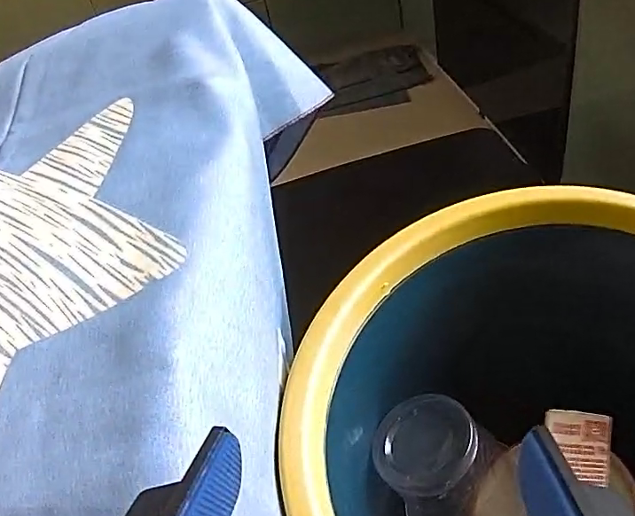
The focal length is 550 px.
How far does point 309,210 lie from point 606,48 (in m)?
0.739

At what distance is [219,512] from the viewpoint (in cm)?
10.3

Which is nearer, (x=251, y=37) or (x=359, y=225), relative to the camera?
(x=251, y=37)

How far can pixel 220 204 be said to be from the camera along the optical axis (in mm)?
216

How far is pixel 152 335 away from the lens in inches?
6.84

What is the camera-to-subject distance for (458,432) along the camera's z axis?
243 millimetres

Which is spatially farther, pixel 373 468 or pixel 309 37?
pixel 309 37

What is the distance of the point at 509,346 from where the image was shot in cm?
27.7

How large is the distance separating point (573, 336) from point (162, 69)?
0.273 meters

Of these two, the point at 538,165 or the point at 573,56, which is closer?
the point at 573,56

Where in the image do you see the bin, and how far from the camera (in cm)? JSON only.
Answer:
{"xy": [560, 217], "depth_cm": 24.2}

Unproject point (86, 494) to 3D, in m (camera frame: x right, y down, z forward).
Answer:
(-0.070, 0.068, 0.141)

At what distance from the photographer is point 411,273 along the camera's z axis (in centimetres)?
24.2

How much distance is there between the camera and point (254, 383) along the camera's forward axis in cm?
17.0

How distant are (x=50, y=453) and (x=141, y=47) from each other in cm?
25.3

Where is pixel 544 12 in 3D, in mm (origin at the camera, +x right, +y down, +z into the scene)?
(377, -433, 818)

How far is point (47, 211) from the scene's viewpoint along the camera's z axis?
243 millimetres

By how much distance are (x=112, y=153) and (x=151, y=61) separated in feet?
0.255
